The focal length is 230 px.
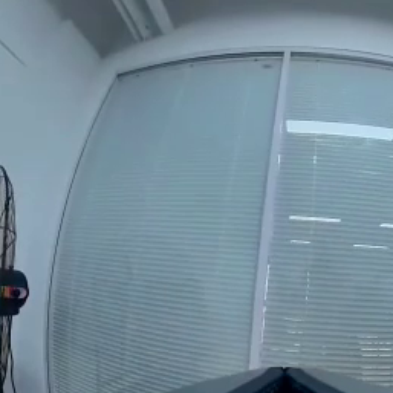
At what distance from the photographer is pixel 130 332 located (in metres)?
0.922

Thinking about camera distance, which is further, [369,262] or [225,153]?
[225,153]

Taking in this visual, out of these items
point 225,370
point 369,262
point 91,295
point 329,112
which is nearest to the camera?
point 369,262

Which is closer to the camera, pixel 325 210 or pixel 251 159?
pixel 325 210

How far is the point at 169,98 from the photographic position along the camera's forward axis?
1.370 m

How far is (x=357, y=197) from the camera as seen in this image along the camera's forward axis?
0.749 meters

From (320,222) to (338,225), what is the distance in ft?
0.237

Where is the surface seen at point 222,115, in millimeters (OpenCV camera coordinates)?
(110, -397, 1164)

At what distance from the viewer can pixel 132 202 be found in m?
1.166

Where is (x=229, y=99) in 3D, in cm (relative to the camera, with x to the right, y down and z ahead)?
(14.5, -49.1, 119.1)

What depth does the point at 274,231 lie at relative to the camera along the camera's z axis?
0.830 m

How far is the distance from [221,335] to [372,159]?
0.946 meters

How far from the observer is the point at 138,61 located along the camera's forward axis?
165.0 centimetres

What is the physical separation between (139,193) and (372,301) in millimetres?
1103

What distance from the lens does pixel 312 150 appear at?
0.904m

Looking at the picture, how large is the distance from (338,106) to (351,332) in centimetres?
100.7

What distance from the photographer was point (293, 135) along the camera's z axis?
0.970 m

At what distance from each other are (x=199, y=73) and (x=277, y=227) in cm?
102.6

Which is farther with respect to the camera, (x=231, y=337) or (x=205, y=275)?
(x=205, y=275)

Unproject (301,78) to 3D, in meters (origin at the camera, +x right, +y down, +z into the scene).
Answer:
(0.485, -0.635, 1.095)

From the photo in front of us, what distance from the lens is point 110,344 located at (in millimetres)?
944

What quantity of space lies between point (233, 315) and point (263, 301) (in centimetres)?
12.8

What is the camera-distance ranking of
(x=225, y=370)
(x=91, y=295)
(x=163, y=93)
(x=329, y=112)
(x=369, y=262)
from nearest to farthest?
1. (x=369, y=262)
2. (x=225, y=370)
3. (x=329, y=112)
4. (x=91, y=295)
5. (x=163, y=93)
